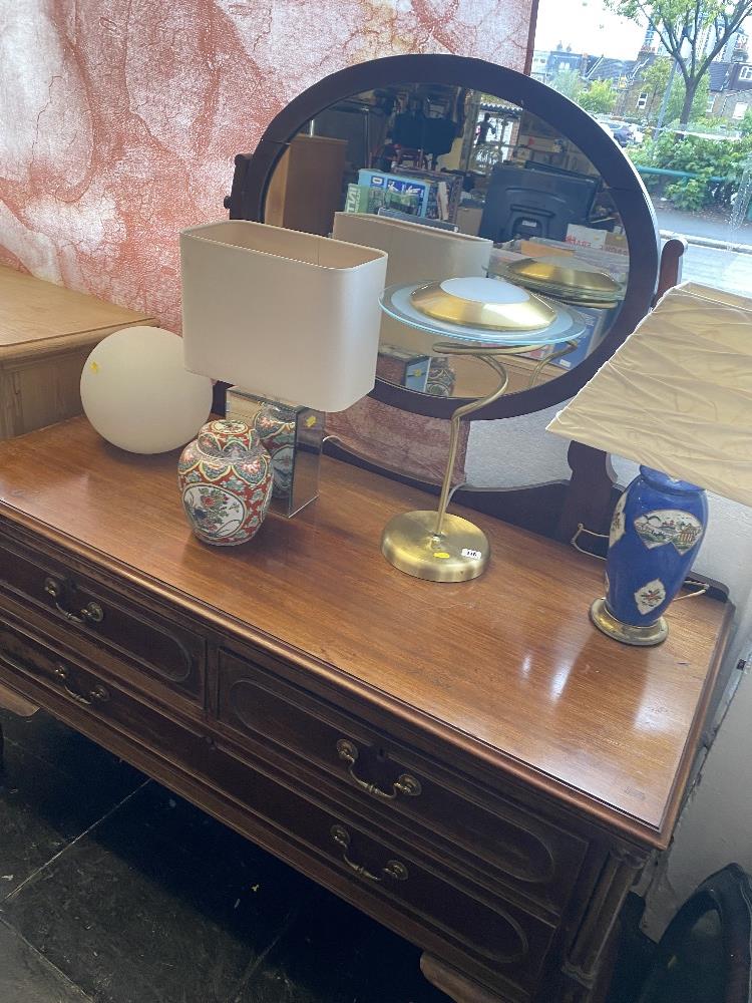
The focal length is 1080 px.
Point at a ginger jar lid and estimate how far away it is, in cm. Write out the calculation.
Location: (229, 439)
Edges: (198, 437), (260, 442)
Size in pixels = √((260 − 198)² + (442 − 437)²) = 62 px
Actual size ≈ 9.2 cm
Depth = focal length × actual size ÷ size in pixels = 1080 × 9.2 ÷ 62 = 160.3 cm
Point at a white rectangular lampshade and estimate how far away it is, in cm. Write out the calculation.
Location: (281, 312)
Edges: (180, 262), (375, 356)
Size in pixels = √((375 − 180)² + (356 − 262)²) = 216 px
Actual size ≈ 30.3 cm
Depth = focal length × actual size ÷ size in pixels = 1080 × 30.3 ÷ 216 = 151.5 cm
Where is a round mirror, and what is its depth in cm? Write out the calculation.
Location: (467, 216)
Edges: (290, 104), (636, 321)
Size in pixels = √((636 − 290)² + (321 − 104)²) = 408 px
Actual size ≈ 60.7 cm
Depth = focal length × actual size ÷ size in pixels = 1080 × 60.7 ÷ 408 = 160.7 cm
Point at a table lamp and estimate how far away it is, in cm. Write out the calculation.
Location: (489, 342)
Edges: (429, 580), (495, 279)
Size in pixels = √((495 − 429)² + (580 − 279)²) = 308 px
Actual size ≈ 43.2 cm
Depth = focal length × actual size ÷ size in pixels = 1080 × 43.2 ÷ 308 = 151.5 cm
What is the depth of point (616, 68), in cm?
151.0
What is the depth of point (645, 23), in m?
1.492
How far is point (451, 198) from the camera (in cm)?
160.8
